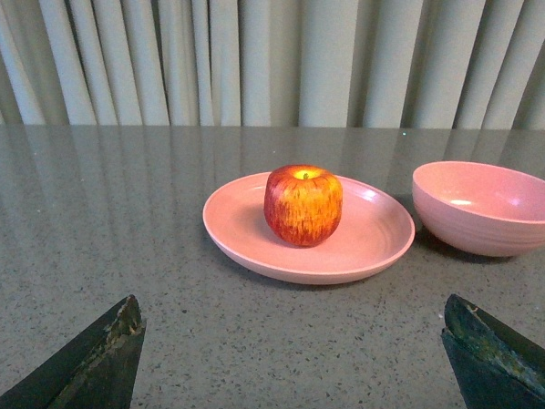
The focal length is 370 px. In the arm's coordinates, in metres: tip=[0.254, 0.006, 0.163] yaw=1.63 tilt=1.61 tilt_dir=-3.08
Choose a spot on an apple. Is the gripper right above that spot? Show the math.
Apple: at (303, 200)
Where the gripper would land: below the image
Gap right in the image ≈ 0.033 m
Gap up in the image ≈ 0.192 m
Image right, in the arm's axes = (cos(yaw), sin(yaw)) = (cos(1.63), sin(1.63)) = (-0.059, 0.998)
Image up, in the arm's axes = (-sin(yaw), cos(yaw)) = (-0.998, -0.059)
Move = gap right · image right + gap up · image up = 0.033 · (-0.059, 0.998) + 0.192 · (-0.998, -0.059) = (-0.194, 0.022) m
Goal = tip + move = (0.254, 0.006) + (-0.194, 0.022) = (0.060, 0.028) m
Distance to move = √((-0.194)² + 0.022²) = 0.195 m
Lined up (within 0.02 m)? 0.195 ≥ 0.02, so no
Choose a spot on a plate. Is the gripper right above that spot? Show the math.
Plate: at (374, 234)
Where the gripper would land: below the image
Gap right in the image ≈ 0.112 m
Gap up in the image ≈ 0.227 m
Image right, in the arm's axes = (cos(yaw), sin(yaw)) = (cos(1.63), sin(1.63)) = (-0.059, 0.998)
Image up, in the arm's axes = (-sin(yaw), cos(yaw)) = (-0.998, -0.059)
Move = gap right · image right + gap up · image up = 0.112 · (-0.059, 0.998) + 0.227 · (-0.998, -0.059) = (-0.233, 0.098) m
Goal = tip + move = (0.254, 0.006) + (-0.233, 0.098) = (0.021, 0.104) m
Distance to move = √((-0.233)² + 0.098²) = 0.253 m
Lined up (within 0.02 m)? 0.253 ≥ 0.02, so no
